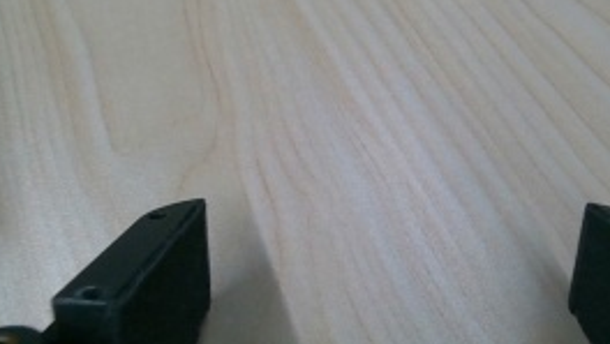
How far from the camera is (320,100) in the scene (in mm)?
132

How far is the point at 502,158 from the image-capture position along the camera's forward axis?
0.389ft

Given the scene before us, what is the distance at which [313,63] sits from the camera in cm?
13.9

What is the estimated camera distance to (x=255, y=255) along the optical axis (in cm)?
11.0

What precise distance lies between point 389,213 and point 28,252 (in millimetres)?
81

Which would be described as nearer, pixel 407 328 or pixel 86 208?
pixel 407 328

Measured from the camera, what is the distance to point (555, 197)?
112 millimetres

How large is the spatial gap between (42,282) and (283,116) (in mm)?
66

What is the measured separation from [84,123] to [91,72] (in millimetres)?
18

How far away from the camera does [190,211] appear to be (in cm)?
8.3

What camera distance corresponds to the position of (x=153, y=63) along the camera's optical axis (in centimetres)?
14.3

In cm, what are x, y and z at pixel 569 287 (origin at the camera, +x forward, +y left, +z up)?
(10.0, -5.6, -2.4)

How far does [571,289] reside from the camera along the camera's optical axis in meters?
0.10

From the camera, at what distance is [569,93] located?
128 millimetres

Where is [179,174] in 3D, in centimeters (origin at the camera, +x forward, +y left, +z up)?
(12.3, 3.0, -0.1)

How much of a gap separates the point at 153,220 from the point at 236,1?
95 mm

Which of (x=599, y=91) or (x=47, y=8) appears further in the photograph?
(x=47, y=8)

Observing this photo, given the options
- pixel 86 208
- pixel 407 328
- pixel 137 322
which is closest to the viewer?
pixel 137 322

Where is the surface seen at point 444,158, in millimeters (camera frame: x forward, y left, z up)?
(120, -34, 3)

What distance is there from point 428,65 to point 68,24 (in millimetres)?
106

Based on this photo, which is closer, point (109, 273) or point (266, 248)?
point (109, 273)

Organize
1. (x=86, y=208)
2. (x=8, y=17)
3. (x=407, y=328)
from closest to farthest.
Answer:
(x=407, y=328), (x=86, y=208), (x=8, y=17)

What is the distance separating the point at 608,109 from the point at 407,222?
0.205 ft
